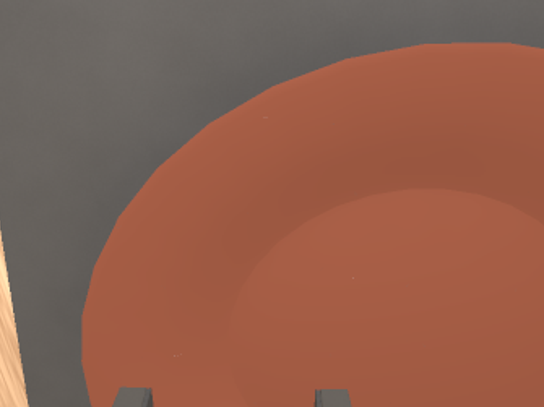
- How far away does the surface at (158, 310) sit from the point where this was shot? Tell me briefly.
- That's 202 millimeters.
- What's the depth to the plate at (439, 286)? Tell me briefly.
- Roughly 209 millimeters from the viewpoint.
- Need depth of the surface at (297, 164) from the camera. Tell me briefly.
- Roughly 178 millimeters from the viewpoint.
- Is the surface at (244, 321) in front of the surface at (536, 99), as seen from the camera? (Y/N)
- N.
